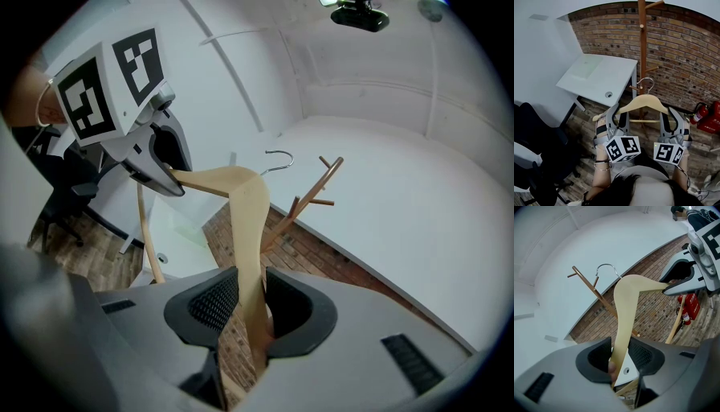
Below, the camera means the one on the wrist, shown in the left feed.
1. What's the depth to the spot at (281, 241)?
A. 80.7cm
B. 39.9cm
A. 80.7cm
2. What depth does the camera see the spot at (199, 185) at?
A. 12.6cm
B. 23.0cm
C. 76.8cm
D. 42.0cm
A. 12.6cm
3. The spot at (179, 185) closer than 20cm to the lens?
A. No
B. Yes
B. Yes
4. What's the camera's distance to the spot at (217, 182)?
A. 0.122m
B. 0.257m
A. 0.122m
